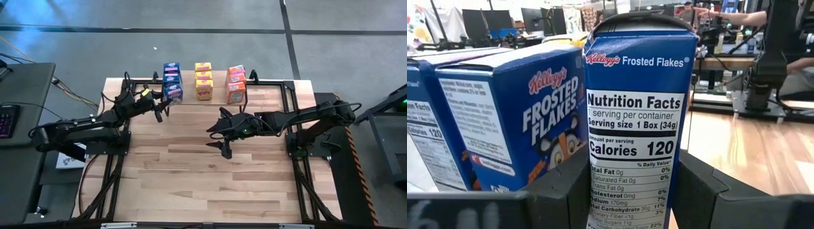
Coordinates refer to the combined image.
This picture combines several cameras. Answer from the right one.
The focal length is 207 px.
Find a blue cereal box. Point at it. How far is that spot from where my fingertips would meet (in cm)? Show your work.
Where the fingertips would meet: pixel (631, 152), depth ≈ 11.0 cm
Blue cereal box: pixel (633, 121), depth ≈ 7.3 cm
Ahead = object depth − fingertip depth = 7.3 − 11.0 = -3.7 cm
Right of the fingertips ≈ -0.3 cm
Down from the fingertips ≈ -1.7 cm
Straight-line distance = √(ahead² + right² + down²) = √((-3.7)² + (-0.3)² + (-1.7)²) = 4.1 cm
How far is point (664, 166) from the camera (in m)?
0.079
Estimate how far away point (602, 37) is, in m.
0.069
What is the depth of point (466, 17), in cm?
361.3
